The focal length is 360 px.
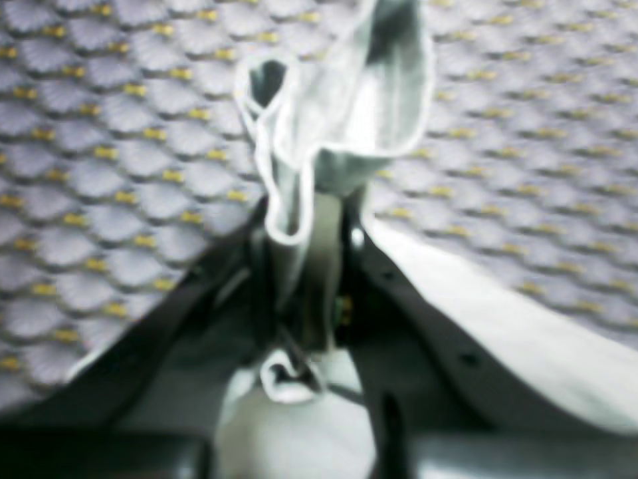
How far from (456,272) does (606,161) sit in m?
0.131

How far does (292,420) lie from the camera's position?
6.97 inches

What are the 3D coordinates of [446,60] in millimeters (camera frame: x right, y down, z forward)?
(81, -114, 236)

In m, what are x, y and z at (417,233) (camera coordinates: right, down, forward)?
(0.058, -0.003, 0.220)

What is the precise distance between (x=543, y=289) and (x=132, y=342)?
0.239 m

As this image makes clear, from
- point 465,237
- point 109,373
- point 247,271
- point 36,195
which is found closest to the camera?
point 109,373

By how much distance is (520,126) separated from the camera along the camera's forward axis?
23.8 cm

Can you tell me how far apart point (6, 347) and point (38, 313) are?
2.3 centimetres

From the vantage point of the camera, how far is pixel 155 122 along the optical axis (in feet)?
0.655

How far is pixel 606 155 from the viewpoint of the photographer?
9.69 inches

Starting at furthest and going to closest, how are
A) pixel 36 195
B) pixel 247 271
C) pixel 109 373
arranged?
pixel 36 195 > pixel 247 271 > pixel 109 373

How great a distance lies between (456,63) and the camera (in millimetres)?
237

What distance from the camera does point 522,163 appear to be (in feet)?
0.773

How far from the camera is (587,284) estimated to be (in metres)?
0.234

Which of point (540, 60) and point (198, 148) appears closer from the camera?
point (198, 148)

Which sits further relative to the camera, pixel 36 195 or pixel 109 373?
pixel 36 195

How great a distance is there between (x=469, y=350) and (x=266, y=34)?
0.705 feet

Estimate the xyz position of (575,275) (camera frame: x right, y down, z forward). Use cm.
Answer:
(15.9, 2.3, 23.3)

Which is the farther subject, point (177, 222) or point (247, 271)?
point (177, 222)

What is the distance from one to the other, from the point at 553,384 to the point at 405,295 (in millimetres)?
167

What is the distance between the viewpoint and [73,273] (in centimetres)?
18.5

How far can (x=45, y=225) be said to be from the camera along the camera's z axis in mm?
184

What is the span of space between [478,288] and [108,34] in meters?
0.261
